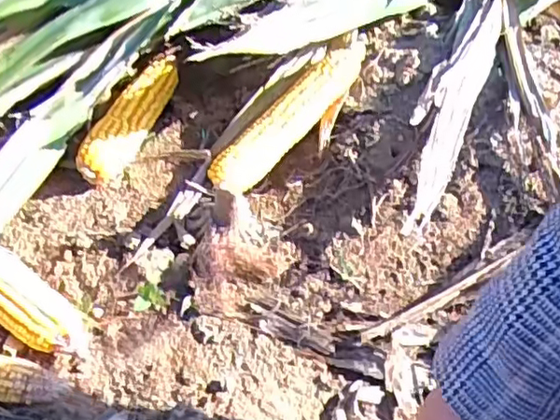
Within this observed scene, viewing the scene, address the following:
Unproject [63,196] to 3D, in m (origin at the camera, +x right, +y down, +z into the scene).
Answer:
(-0.231, -0.014, 0.687)

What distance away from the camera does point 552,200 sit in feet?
2.183

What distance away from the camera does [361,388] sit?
1.847ft

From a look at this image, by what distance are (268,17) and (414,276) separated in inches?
13.18

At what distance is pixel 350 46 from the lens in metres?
0.742

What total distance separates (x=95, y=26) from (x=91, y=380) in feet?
1.223

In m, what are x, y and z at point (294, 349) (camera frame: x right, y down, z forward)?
(0.014, 0.130, 0.588)

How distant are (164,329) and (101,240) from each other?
12.3cm

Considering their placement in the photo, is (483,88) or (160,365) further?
(483,88)

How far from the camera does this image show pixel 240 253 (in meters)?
0.636

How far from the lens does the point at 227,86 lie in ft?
2.612

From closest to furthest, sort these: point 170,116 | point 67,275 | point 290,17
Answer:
point 67,275 → point 290,17 → point 170,116

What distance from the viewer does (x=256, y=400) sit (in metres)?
0.555

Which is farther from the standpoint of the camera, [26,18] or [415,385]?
[26,18]

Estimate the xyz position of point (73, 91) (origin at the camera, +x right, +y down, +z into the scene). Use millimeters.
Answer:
(-210, -121, 657)

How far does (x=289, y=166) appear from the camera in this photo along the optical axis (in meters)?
0.733

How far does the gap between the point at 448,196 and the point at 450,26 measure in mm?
242

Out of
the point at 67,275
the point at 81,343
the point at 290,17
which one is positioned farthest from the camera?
the point at 290,17

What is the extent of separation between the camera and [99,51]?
2.320ft

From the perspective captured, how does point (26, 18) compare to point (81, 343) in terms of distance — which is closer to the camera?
point (81, 343)

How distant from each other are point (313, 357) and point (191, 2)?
41.4 centimetres

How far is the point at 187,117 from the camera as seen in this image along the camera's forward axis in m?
0.793

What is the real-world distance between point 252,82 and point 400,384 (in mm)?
408
